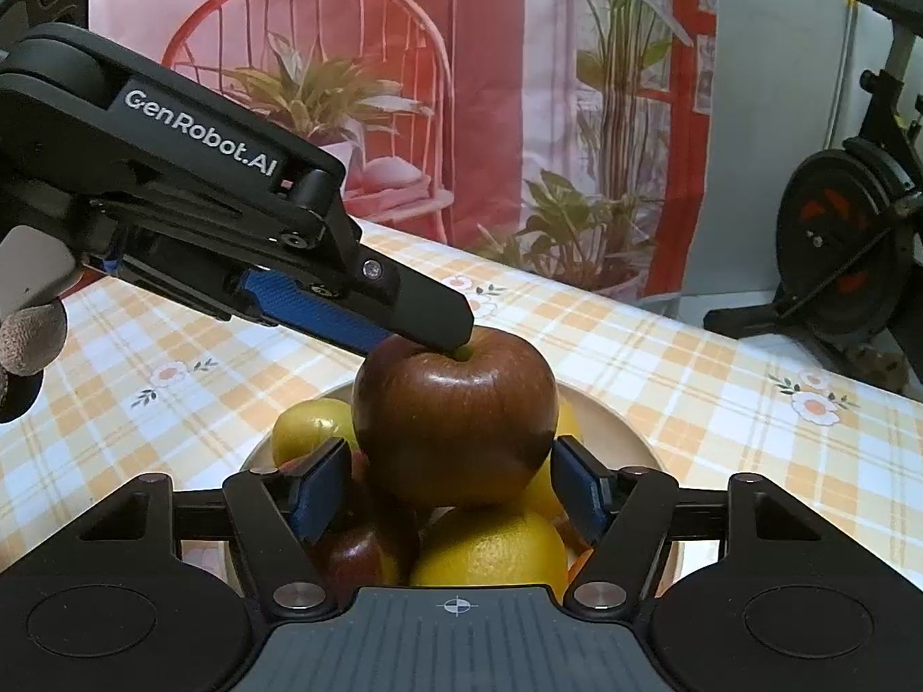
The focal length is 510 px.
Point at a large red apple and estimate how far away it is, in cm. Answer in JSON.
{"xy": [461, 429], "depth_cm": 12.1}
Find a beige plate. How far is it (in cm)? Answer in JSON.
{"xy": [617, 445], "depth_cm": 23.4}
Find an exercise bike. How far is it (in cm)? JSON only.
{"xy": [856, 207], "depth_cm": 84.1}
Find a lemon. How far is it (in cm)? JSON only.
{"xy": [495, 543], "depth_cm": 15.0}
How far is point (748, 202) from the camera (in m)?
1.220
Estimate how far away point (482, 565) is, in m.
0.146
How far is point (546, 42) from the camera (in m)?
0.654
